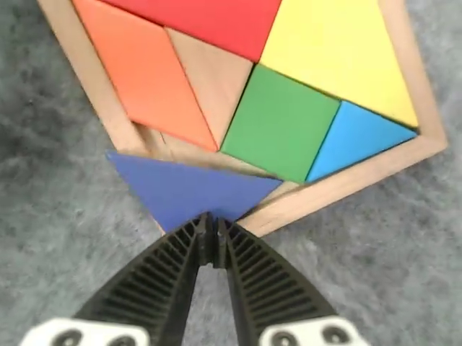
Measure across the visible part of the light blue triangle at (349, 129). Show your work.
Real span ≈ 2.2 cm
Opposite edges: (340, 108), (362, 159)
Apparent span = √((362 − 340)² + (159 − 108)²) = 56 px
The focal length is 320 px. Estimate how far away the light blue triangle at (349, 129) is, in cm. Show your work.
Depth = focal length × real span / apparent span = 320 × 2.2 / 56 = 12.6 cm
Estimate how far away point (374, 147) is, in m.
0.129
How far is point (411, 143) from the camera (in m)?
0.131
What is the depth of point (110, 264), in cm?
13.5
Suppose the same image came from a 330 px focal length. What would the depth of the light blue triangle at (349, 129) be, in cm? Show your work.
Depth = focal length × real span / apparent span = 330 × 2.2 / 56 = 13.0 cm
